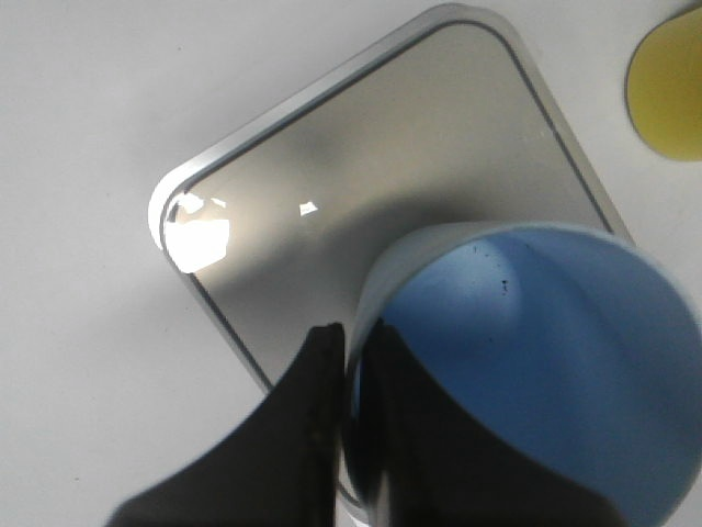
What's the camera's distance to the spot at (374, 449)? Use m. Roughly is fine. about 0.09 meters
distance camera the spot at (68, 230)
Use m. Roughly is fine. about 0.20 meters
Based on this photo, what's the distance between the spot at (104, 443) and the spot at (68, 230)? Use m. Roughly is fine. about 0.08 meters
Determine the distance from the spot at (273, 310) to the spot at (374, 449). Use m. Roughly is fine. about 0.10 meters
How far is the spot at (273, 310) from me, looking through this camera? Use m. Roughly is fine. about 0.18 meters
